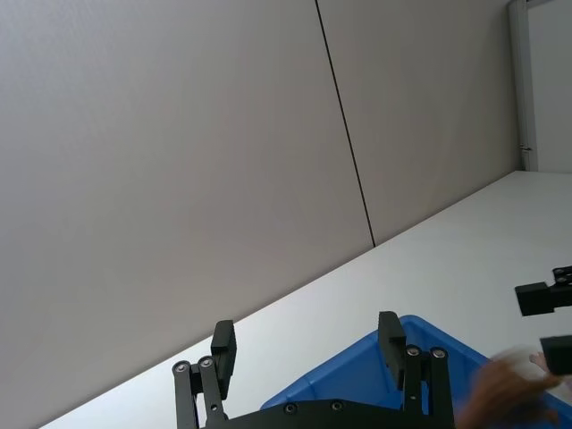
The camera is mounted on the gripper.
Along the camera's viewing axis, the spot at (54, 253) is 42.2 centimeters out.
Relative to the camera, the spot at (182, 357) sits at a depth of 49.5 centimeters.
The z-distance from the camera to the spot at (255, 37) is 50.0 centimeters.
